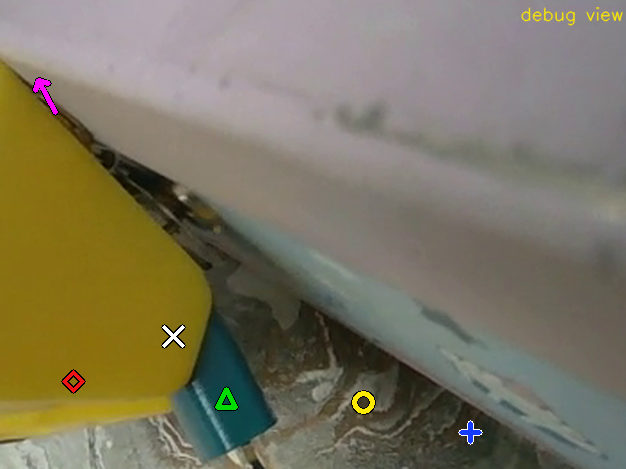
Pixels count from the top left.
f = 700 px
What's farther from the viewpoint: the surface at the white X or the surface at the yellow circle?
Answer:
the surface at the yellow circle
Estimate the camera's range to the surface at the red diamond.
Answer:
6.8 cm
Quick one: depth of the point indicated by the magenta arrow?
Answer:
6.5 cm
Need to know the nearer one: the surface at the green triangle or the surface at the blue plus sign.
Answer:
the surface at the green triangle
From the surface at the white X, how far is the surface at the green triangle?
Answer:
1.0 cm
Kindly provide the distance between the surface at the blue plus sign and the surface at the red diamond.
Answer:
7.2 cm
